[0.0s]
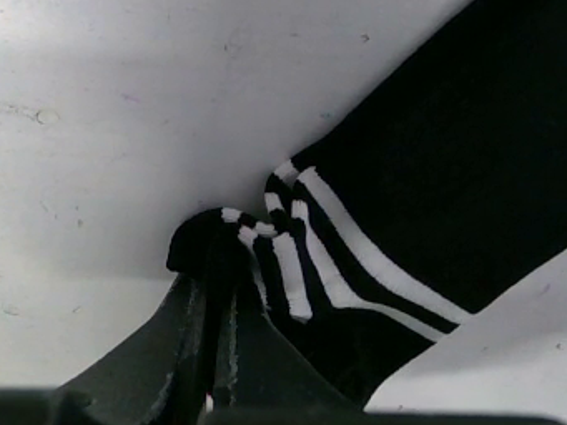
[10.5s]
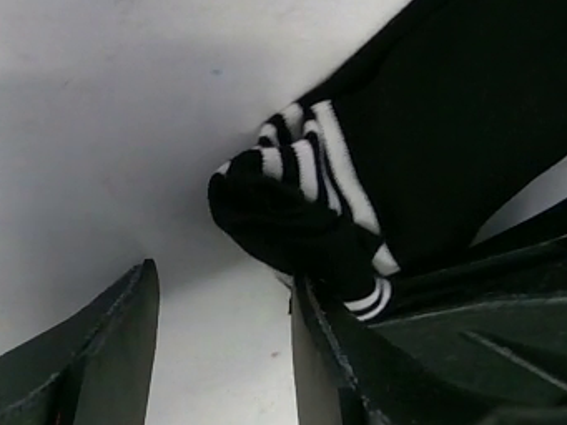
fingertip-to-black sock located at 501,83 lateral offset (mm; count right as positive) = +71
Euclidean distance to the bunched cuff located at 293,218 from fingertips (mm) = 22
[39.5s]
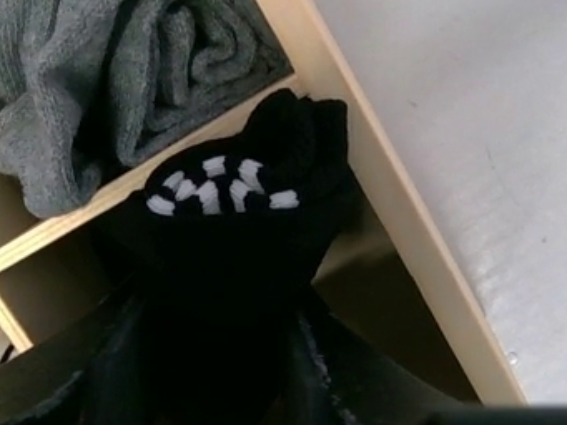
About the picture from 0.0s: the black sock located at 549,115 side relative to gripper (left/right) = right
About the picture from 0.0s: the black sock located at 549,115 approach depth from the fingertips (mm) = 21
